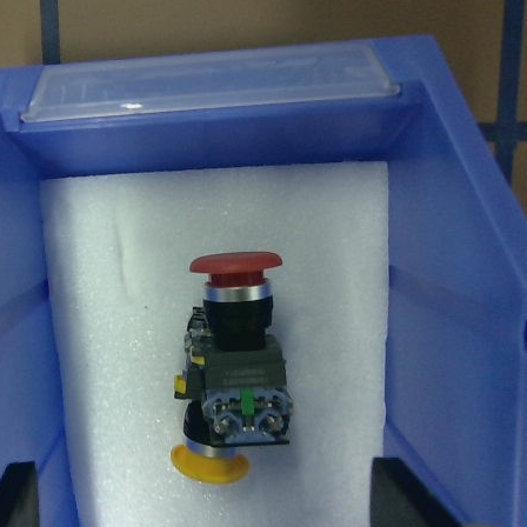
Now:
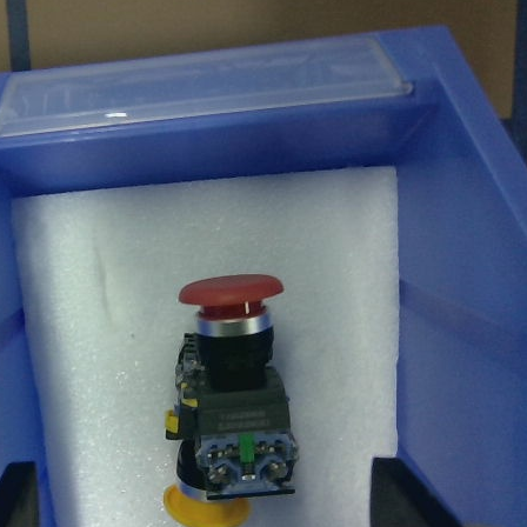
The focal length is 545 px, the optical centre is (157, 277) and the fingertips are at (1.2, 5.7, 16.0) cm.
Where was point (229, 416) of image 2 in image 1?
[232, 372]
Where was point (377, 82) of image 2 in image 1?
[369, 83]
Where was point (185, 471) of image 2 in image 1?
[191, 428]
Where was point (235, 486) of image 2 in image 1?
[237, 436]
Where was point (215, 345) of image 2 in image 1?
[221, 309]
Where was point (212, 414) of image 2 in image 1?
[217, 371]
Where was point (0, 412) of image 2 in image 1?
[26, 368]
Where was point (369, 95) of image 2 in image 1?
[363, 95]
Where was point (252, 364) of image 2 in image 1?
[253, 327]
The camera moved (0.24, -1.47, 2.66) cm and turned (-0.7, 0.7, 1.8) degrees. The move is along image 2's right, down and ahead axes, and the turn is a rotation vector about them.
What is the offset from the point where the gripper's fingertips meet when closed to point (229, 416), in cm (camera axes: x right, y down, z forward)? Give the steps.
Same point in image 1: (232, 372)
Lens distortion: small
Without the rotation = (232, 372) rotated by (0.7, -0.7, -1.8) degrees = (228, 363)
Shift in y = 363 − 416 = -53 px
Pixels from centre = 363 − 277 = 86 px
Depth = (focal length × move down − pixels from centre × move ahead) ÷ shift = (545 × (-1.47) − 86 × 2.66) ÷ (-53) = (-801.15 − 228.76) ÷ (-53) = -1029.91 ÷ (-53) = 19.4 cm
Right of the camera = (x − centre x) × depth ÷ focal length = (229 − 157) × 19.4 ÷ 545 = 2.6 cm
Down from the camera = (y − centre y) × depth ÷ focal length = (416 − 277) × 19.4 ÷ 545 = 4.9 cm
From the fingertips = (right, down, depth) − fingertips = (2.6, 4.9, 19.4) − (1.2, 5.7, 16.0) = (1.4, -0.8, 3.4) cm
Would closing now pinch that exact spot? no
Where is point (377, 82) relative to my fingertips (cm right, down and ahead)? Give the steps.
Same point in image 1: (369, 83)
Lens distortion: small
Without the rotation = (369, 83) rotated by (0.7, -0.7, -1.8) degrees = (356, 70)
Shift in x = 356 − 377 = -21 px
Pixels from centre = 356 − 157 = 199 px
Depth = (focal length × move right − pixels from centre × move ahead) ÷ shift = (545 × 0.24 − 199 × 2.66) ÷ (-21) = (130.8 − 529.34) ÷ (-21) = -398.54 ÷ (-21) = 19.0 cm
Right of the camera = (x − centre x) × depth ÷ focal length = (377 − 157) × 19.0 ÷ 545 = 7.7 cm
Down from the camera = (y − centre y) × depth ÷ focal length = (82 − 277) × 19.0 ÷ 545 = -6.8 cm
From the fingertips = (right, down, depth) − fingertips = (7.7, -6.8, 19.0) − (1.2, 5.7, 16.0) = (6.5, -12.5, 3.0) cm
Would closing now pinch that exact spot? no
